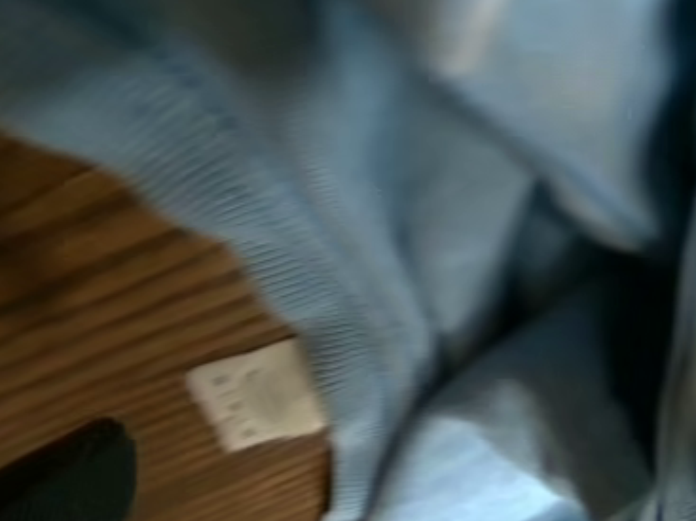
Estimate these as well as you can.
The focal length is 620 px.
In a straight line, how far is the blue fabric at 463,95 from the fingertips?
55 mm.
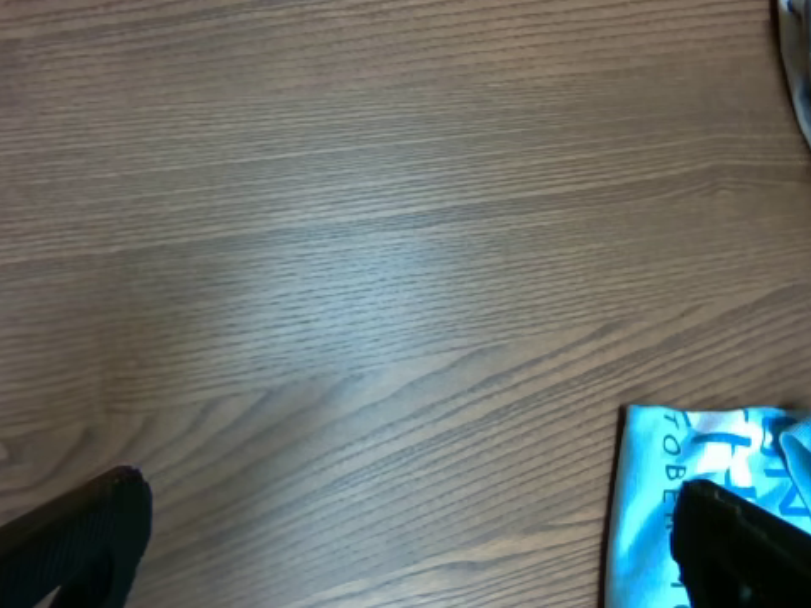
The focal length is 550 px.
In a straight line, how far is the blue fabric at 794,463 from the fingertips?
384 mm.
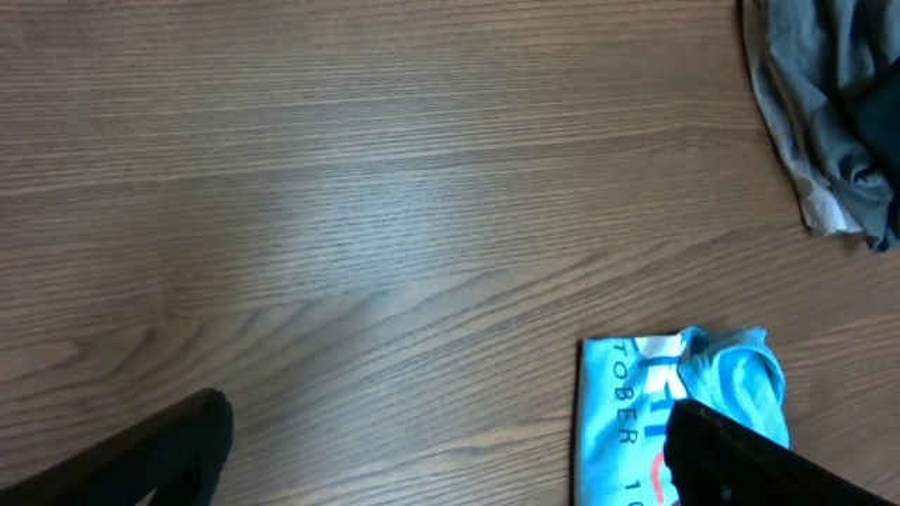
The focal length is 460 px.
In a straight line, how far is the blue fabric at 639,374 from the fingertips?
312 mm.
